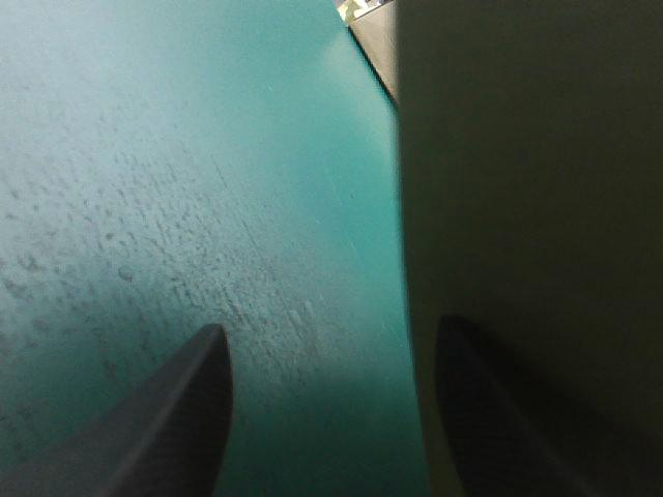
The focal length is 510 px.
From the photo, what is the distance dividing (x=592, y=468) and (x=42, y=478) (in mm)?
66

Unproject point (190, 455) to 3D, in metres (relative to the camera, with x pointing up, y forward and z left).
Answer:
(-0.040, 0.090, 0.024)

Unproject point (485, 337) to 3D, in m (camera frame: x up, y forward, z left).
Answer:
(-0.023, 0.106, -0.032)

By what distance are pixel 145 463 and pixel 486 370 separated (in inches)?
2.22

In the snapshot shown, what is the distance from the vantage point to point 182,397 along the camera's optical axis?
0.087m

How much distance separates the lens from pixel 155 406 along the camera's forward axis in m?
0.082

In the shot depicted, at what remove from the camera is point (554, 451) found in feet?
0.217

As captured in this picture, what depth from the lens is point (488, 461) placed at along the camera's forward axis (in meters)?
0.088

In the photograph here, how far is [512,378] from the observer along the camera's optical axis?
0.088 metres

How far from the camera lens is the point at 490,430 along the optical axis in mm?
86

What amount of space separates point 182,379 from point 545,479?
59mm

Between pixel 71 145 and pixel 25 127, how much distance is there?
2.6 cm

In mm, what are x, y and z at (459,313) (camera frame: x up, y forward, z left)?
(-21, 118, -30)

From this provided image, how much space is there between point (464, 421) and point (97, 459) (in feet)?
0.214

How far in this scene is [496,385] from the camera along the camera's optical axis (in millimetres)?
85

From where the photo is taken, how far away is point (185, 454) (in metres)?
0.087

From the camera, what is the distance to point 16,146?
0.925ft
